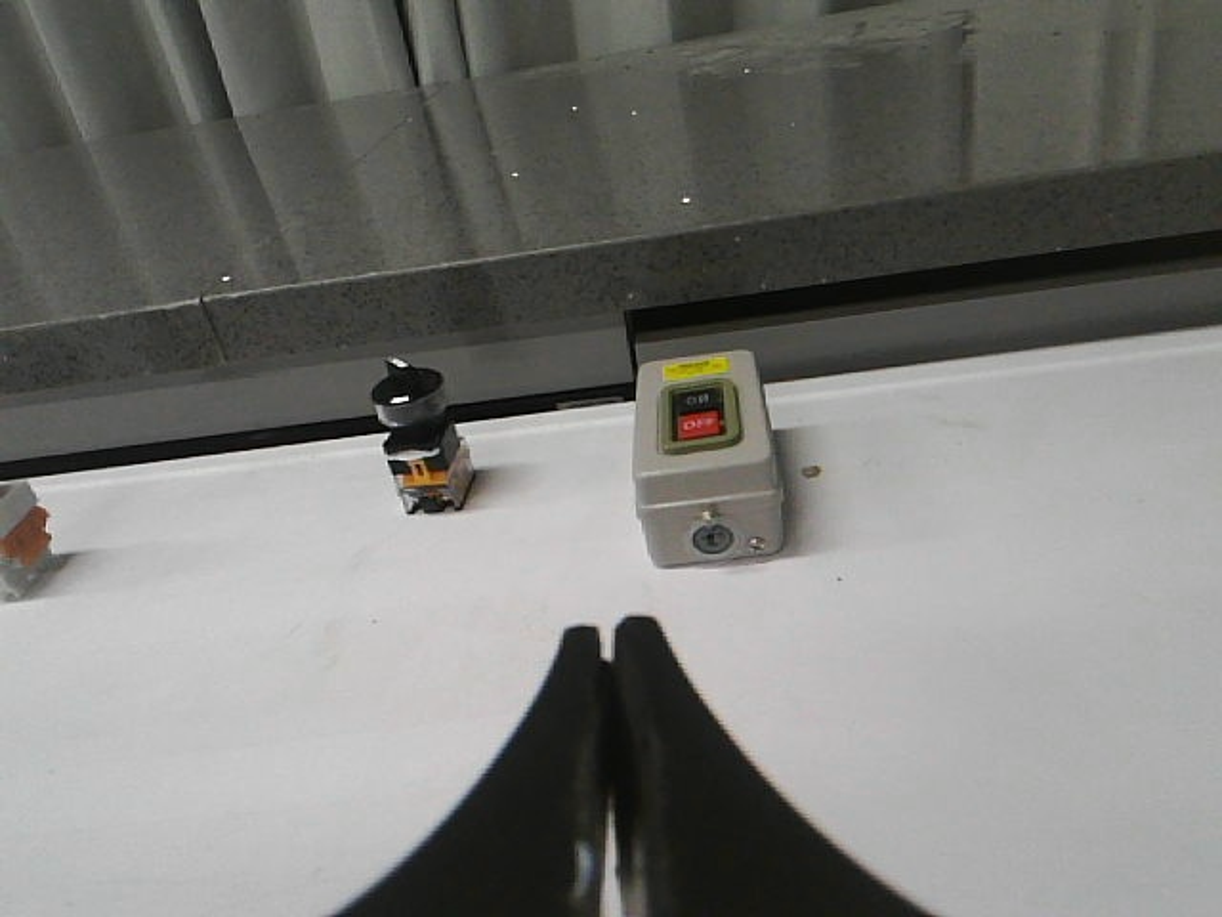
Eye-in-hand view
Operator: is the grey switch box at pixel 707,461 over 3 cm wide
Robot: yes
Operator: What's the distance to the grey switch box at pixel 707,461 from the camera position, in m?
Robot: 0.370 m
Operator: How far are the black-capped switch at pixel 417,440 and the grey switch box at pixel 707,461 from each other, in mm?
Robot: 148 mm
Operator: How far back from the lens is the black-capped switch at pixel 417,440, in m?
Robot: 0.442 m
